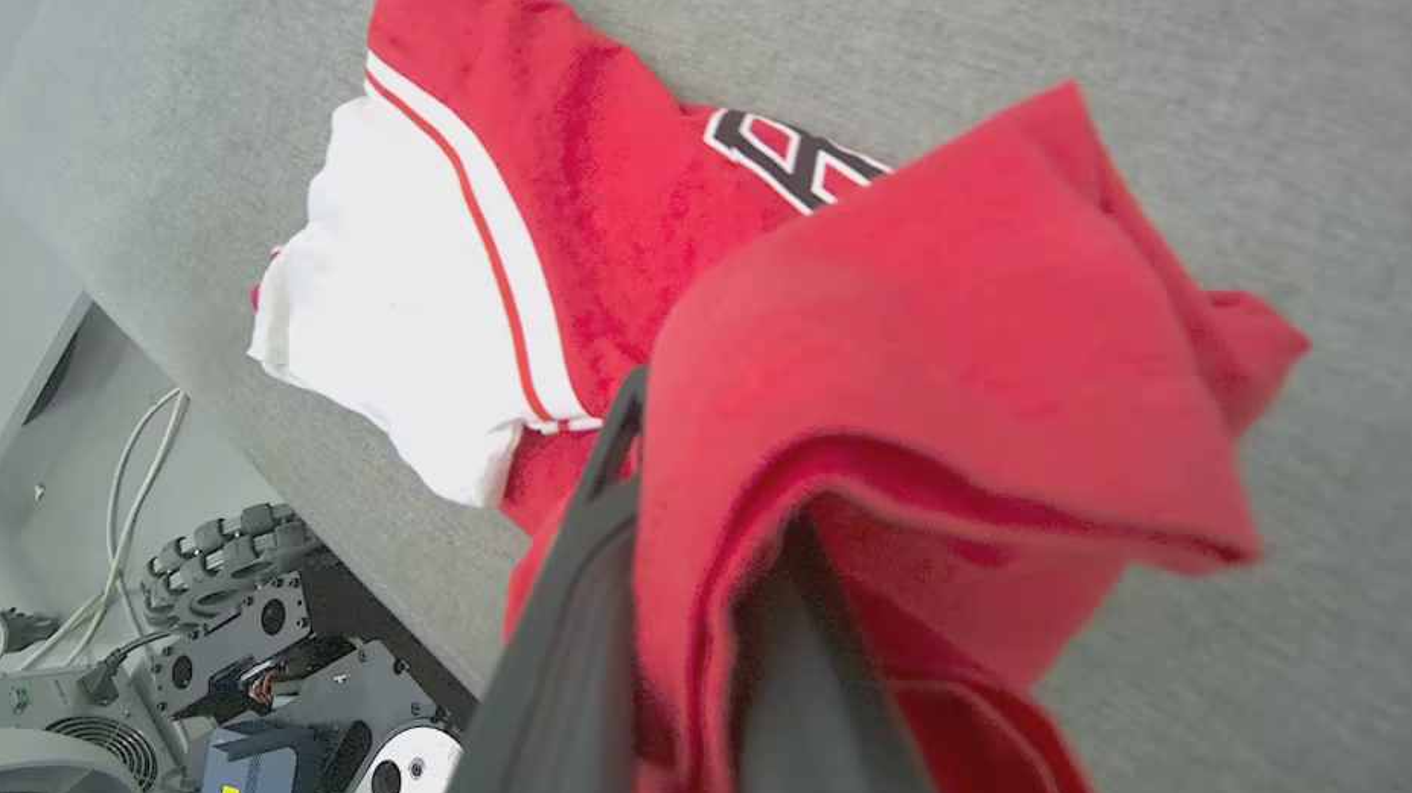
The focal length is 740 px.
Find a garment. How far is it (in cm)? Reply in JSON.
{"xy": [533, 194], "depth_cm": 23.4}
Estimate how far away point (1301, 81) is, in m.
0.165
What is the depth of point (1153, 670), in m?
0.157
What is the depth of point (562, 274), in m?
0.227
